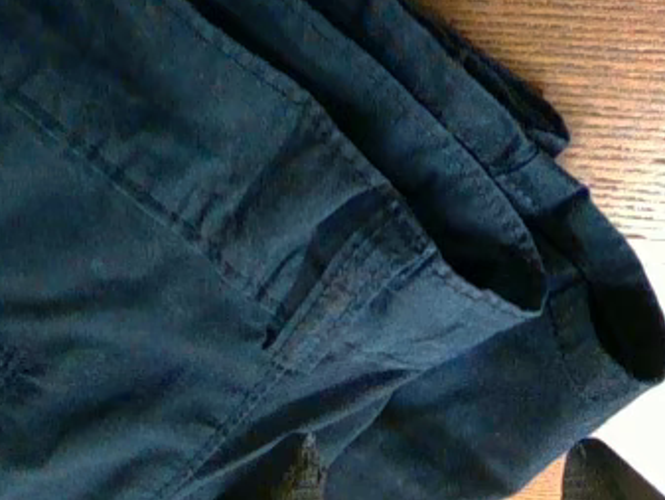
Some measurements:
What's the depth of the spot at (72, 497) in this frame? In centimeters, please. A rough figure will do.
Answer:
20 centimetres
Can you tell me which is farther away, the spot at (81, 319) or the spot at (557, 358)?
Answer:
The spot at (81, 319)
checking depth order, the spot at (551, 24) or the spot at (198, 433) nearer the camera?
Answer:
The spot at (551, 24)
